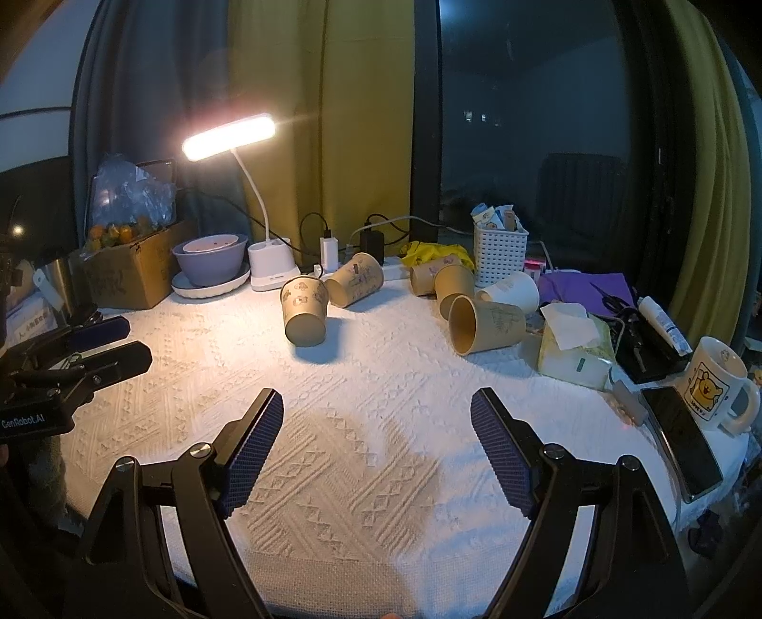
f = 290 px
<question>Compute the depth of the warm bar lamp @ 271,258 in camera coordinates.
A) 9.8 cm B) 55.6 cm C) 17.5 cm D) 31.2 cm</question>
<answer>B)</answer>
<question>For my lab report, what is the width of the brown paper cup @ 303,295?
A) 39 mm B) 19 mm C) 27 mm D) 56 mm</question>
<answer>D)</answer>
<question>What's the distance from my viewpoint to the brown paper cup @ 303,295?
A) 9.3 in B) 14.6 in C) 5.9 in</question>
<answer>B)</answer>
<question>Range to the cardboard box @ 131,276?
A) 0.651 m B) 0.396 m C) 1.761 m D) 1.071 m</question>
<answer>B)</answer>
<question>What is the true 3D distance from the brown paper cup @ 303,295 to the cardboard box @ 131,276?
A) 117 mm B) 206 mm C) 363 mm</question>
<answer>C)</answer>
